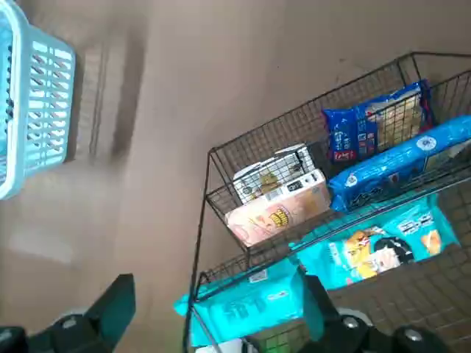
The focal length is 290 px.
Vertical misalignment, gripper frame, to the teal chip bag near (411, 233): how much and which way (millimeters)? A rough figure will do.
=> Up by 4 mm
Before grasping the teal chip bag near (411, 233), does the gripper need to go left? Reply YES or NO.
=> NO
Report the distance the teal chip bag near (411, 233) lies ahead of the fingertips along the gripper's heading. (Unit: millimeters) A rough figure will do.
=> 64 mm
